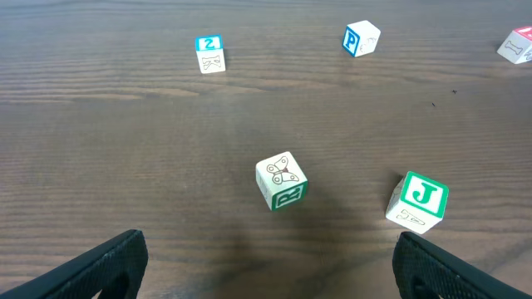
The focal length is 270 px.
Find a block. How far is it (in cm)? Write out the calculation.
Pixel: (281, 178)
Endpoints: (271, 157), (291, 204)
Size in pixels = sqrt((291 - 271)^2 + (204 - 157)^2) = 51 px
Actual size: about 4.0 cm
Distance = focal length * actual size / size in pixels = 270 * 4.0 / 51 = 21.2 cm
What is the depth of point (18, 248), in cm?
19.8
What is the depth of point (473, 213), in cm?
21.6
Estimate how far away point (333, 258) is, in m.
0.195
